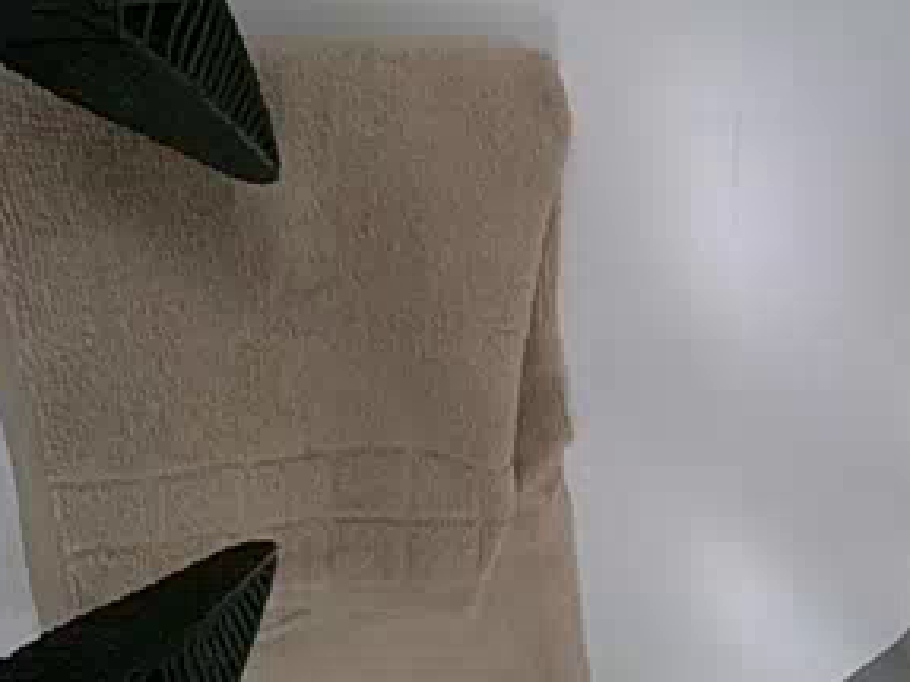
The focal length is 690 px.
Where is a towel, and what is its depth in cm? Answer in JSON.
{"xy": [274, 350], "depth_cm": 22.5}
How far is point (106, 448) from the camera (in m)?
0.21
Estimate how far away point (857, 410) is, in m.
0.44
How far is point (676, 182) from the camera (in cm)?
28.5
